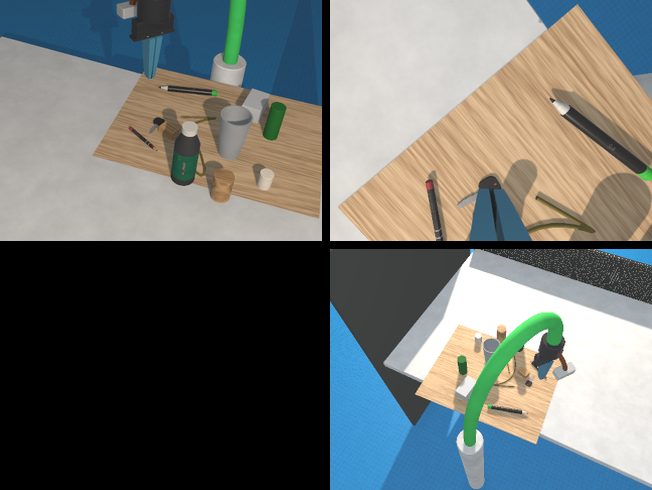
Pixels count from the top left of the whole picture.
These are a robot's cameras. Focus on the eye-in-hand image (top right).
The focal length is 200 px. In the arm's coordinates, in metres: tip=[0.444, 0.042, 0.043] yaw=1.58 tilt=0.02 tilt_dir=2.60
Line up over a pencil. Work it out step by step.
Pencil: pixel (435, 215)
Going straight down, the gripper lands at: (483, 154)
Error right in the image ≈ -0.056 m
Error up in the image ≈ -0.070 m
Image right, in the arm's axes = (cos(yaw), sin(yaw)) = (cos(1.58), sin(1.58)) = (-0.009, 1.000)
Image up, in the arm's axes = (-sin(yaw), cos(yaw)) = (-1.000, -0.009)
Move = error right × image right + error up × image up = -0.056 × (-0.009, 1.000) + (-0.070) × (-1.000, -0.009) = (0.071, -0.055) m
Goal = tip + move = (0.444, 0.042) + (0.071, -0.055) = (0.515, -0.013) m
Distance to move = √(0.071² + (-0.055)²) = 0.090 m
Lined up before moving (within 0.02 m)? 0.090 ≥ 0.02, so no
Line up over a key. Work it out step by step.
Key: pixel (482, 184)
Going straight down, the gripper lands at: (483, 154)
Error right in the image ≈ -0.001 m
Error up in the image ≈ -0.036 m
Image right, in the arm's axes = (cos(yaw), sin(yaw)) = (cos(1.58), sin(1.58)) = (-0.009, 1.000)
Image up, in the arm's axes = (-sin(yaw), cos(yaw)) = (-1.000, -0.009)
Move = error right × image right + error up × image up = -0.001 × (-0.009, 1.000) + (-0.036) × (-1.000, -0.009) = (0.036, -0.001) m
Goal = tip + move = (0.444, 0.042) + (0.036, -0.001) = (0.480, 0.041) m
Distance to move = √(0.036² + (-0.001)²) = 0.036 m
Lined up before moving (within 0.02 m)? 0.036 ≥ 0.02, so no
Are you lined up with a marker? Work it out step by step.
Marker: pixel (605, 141)
Going straight down, the gripper lands at: (483, 154)
Error right in the image ≈ 0.133 m
Error up in the image ≈ 0.021 m
Image right, in the arm's axes = (cos(yaw), sin(yaw)) = (cos(1.58), sin(1.58)) = (-0.009, 1.000)
Image up, in the arm's axes = (-sin(yaw), cos(yaw)) = (-1.000, -0.009)
Move = error right × image right + error up × image up = 0.133 × (-0.009, 1.000) + 0.021 × (-1.000, -0.009) = (-0.022, 0.133) m
Goal = tip + move = (0.444, 0.042) + (-0.022, 0.133) = (0.422, 0.175) m
Distance to move = √((-0.022)² + 0.133²) = 0.135 m
Lined up (within 0.02 m)? 0.135 ≥ 0.02, so no
